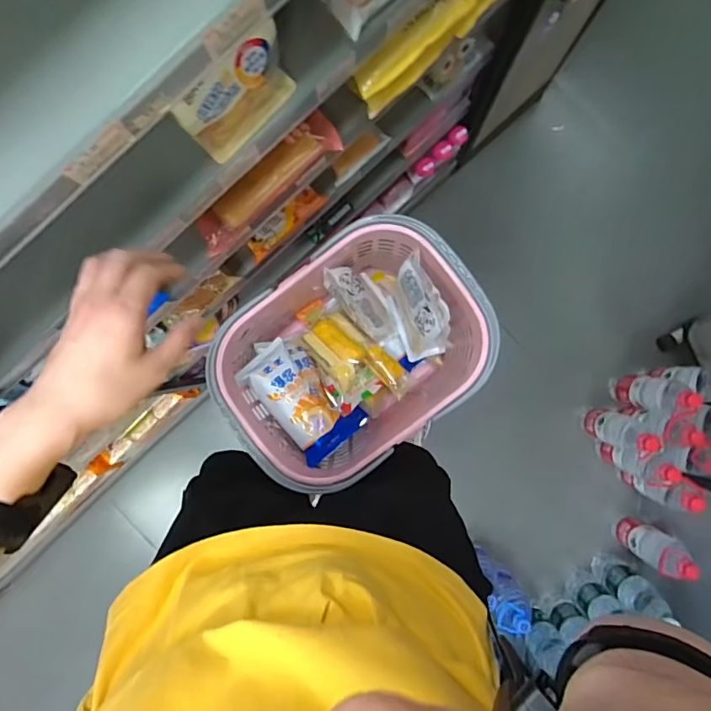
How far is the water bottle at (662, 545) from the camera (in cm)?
132.6
